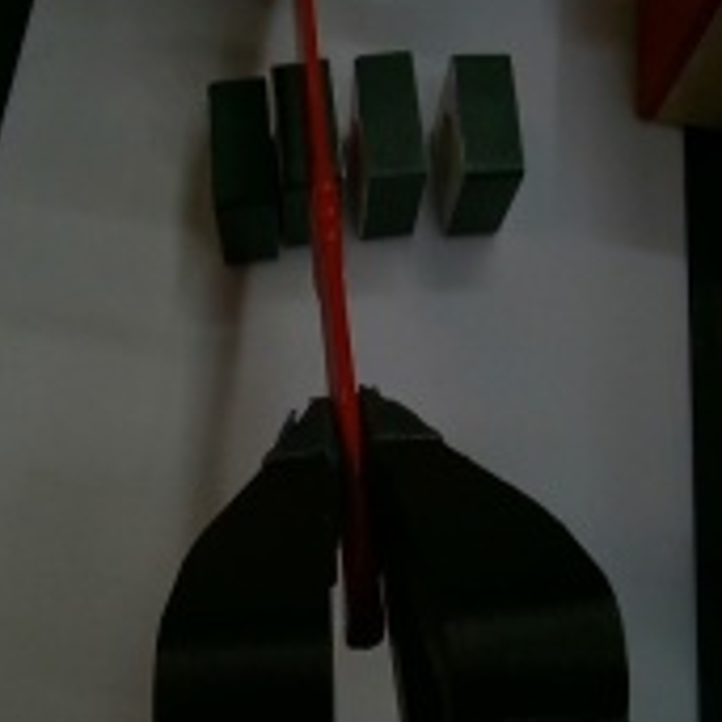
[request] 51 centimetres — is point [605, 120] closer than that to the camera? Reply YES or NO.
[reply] YES
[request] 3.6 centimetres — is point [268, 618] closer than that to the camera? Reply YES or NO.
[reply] NO
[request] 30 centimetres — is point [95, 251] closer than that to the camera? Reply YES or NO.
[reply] YES
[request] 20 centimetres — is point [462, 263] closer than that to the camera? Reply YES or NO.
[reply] NO
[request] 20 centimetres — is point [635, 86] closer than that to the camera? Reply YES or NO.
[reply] NO
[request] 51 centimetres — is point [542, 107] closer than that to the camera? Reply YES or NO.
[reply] YES
